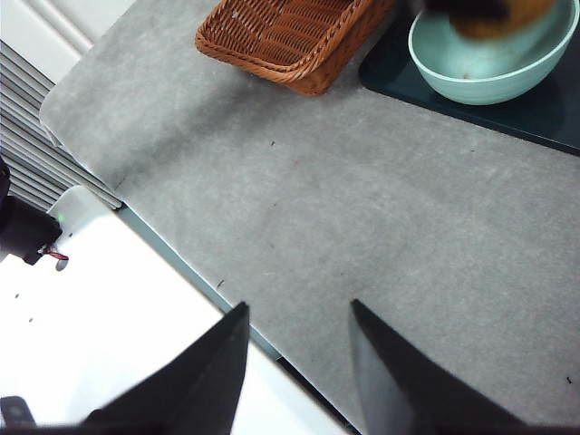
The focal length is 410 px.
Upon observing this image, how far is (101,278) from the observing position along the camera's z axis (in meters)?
0.444

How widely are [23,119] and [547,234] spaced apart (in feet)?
5.109

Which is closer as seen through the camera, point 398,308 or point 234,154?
point 398,308

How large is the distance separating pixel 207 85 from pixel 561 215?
42.2cm

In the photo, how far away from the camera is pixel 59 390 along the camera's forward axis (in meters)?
0.399

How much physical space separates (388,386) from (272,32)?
50.5 cm

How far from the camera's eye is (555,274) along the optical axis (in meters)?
0.273

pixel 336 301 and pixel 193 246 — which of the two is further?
pixel 193 246

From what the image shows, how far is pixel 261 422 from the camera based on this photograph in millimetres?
308

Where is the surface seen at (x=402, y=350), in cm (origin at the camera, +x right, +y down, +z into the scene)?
(2.3, 2.9, 9.0)

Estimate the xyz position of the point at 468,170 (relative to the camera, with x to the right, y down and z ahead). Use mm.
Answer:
(138, -37, 331)

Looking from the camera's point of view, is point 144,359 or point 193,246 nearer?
point 144,359

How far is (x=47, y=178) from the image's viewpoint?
149.0cm

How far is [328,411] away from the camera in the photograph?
294 mm

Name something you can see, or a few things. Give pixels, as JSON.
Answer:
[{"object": "bowl", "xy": [480, 76]}]

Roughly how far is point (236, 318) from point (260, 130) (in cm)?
36.5

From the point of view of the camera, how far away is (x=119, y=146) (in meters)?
0.548

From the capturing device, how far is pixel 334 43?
37.8 cm
